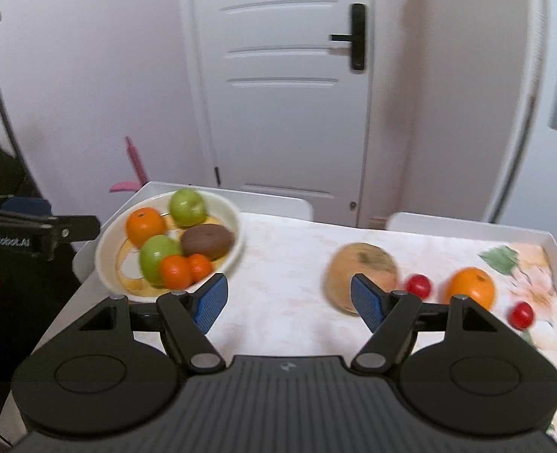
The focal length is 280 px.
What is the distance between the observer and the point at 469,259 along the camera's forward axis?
1.016ft

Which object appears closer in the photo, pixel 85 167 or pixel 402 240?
pixel 402 240

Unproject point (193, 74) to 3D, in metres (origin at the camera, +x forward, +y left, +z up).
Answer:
(1.132, 0.399, 0.698)

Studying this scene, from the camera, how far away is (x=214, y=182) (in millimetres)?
1511

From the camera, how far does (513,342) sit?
0.05 metres

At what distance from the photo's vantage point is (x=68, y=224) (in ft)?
0.53

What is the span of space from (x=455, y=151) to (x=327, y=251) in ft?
1.44

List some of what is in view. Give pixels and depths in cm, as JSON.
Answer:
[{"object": "white bowl", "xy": [105, 251], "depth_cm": 32.3}, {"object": "table", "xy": [283, 251], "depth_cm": 35.1}, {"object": "yellowish pear", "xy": [363, 260], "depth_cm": 25.2}]

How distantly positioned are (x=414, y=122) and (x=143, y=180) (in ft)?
3.27

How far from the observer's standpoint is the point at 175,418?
0.04m

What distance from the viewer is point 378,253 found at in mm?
266

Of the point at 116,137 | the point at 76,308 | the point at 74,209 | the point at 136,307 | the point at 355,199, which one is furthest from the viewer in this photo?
the point at 355,199

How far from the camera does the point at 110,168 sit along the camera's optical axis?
2.747ft

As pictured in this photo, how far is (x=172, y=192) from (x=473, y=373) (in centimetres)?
41.9

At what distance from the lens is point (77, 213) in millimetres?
723

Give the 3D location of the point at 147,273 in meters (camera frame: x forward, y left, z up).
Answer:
(0.281, 0.143, -0.053)

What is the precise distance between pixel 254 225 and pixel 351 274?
181 millimetres

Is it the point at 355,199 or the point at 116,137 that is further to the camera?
the point at 355,199
